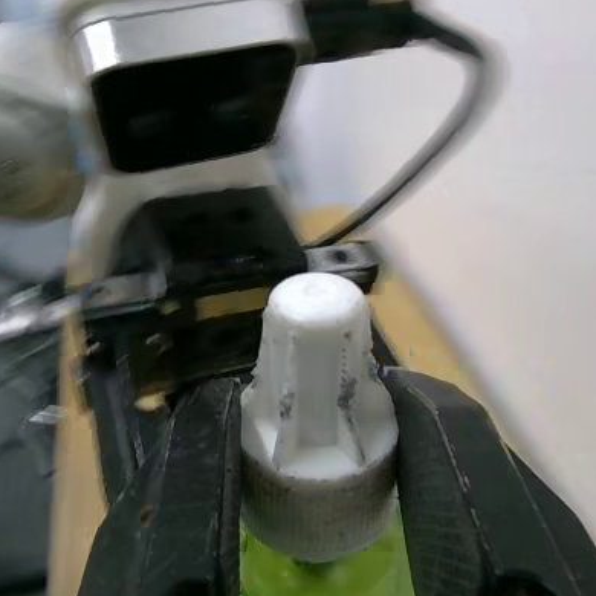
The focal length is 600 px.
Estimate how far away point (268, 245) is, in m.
0.140
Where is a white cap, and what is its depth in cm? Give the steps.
Pixel: (318, 414)
Endpoints: (319, 274), (319, 561)
Apparent span = 561 - 274 = 287 px
Actual span ≈ 4.3 cm
Distance from the camera = focal length × actual span / apparent span = 600 × 4.3 / 287 = 9.0 cm
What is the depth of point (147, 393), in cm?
14.0
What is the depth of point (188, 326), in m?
0.139
